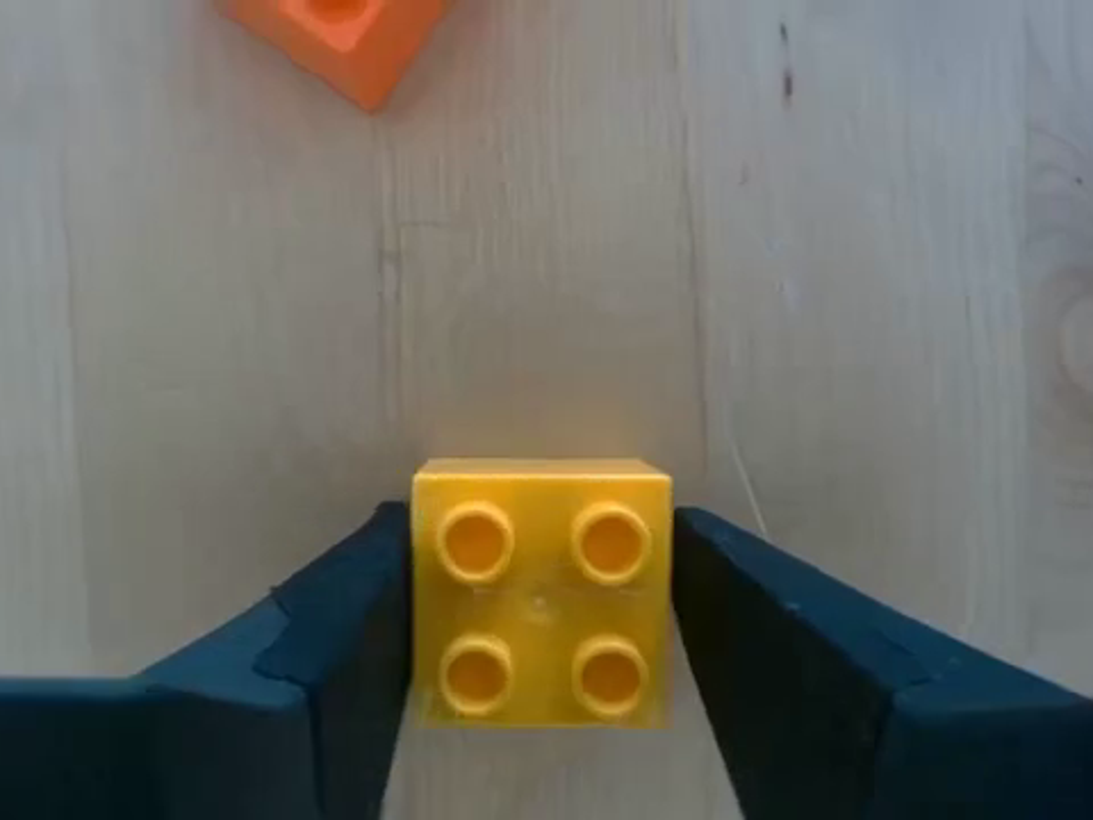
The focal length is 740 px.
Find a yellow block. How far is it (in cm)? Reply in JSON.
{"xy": [543, 593], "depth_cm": 8.7}
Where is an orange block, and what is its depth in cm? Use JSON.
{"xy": [342, 37], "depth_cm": 8.8}
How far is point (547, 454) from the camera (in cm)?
10.1
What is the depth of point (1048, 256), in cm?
9.8
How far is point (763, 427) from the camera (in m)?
0.10
